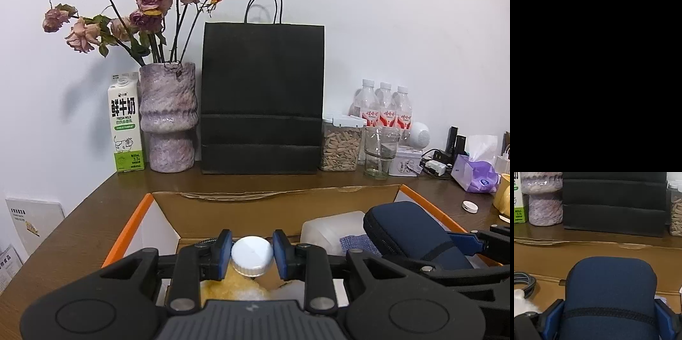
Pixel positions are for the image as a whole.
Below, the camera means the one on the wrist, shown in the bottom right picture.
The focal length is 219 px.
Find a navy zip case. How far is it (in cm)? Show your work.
Pixel: (610, 304)
Opposite edges: (563, 310), (655, 310)
Size in the image = 655 - 563 = 92 px
True size ≈ 5.5 cm
Distance = focal length × true size / size in the image = 219 × 5.5 / 92 = 13.1 cm
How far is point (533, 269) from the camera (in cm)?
32.9
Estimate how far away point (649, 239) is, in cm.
49.4
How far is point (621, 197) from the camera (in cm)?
49.6
